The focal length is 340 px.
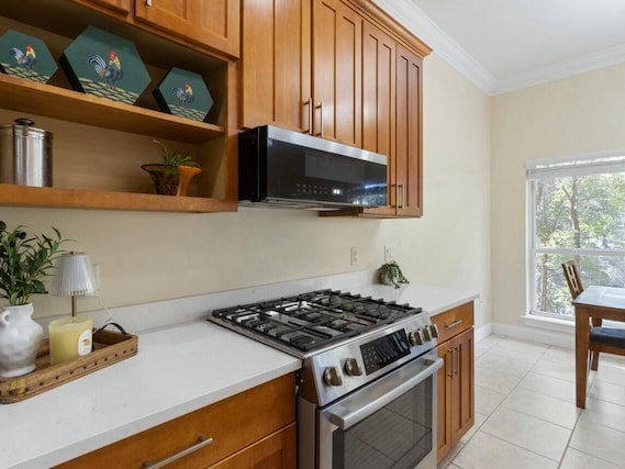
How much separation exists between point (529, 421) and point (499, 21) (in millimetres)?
2973

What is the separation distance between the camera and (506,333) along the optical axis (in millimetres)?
3961

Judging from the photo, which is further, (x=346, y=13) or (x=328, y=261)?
(x=328, y=261)

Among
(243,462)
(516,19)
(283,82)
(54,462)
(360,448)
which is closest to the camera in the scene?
(54,462)

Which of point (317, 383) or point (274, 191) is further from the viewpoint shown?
point (274, 191)

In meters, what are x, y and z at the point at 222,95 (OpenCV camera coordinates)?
(-0.35, -0.54, 1.32)

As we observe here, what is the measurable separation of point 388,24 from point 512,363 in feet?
10.1

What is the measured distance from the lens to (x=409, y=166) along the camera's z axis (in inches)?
87.3

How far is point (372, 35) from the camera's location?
1.90 meters

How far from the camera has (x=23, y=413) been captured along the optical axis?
74 cm

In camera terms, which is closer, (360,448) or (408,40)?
(360,448)

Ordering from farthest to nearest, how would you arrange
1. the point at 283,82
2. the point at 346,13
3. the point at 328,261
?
the point at 328,261 → the point at 346,13 → the point at 283,82

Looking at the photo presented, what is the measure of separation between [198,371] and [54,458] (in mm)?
372

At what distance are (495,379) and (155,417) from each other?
2.97 meters

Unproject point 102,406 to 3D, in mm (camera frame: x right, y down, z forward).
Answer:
(-477, 392, 768)

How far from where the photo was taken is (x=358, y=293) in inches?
80.7

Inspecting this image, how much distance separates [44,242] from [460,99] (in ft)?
11.9

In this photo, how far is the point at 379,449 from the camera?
129 centimetres

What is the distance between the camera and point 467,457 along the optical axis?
1.93 m

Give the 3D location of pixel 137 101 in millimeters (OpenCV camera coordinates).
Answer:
(-701, -533, 1358)

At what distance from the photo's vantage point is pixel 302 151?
1.41 meters

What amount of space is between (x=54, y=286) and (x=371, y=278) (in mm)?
1845

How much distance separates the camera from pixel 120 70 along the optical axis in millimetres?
1089
